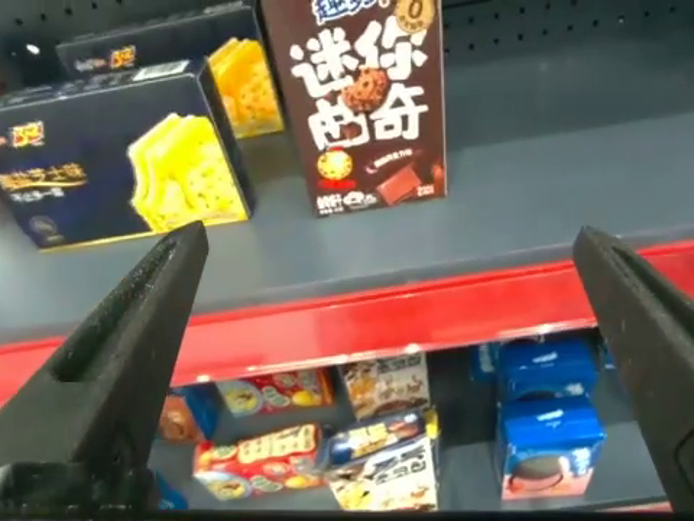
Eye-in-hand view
<question>Pixel (589, 491) is how far from the camera? [cm] Round it.</question>
<answer>around 54 cm</answer>
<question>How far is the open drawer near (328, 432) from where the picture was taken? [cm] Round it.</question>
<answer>I can't find the open drawer in this picture.</answer>
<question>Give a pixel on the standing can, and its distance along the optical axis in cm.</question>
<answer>No standing can in view, so I can't say.</answer>
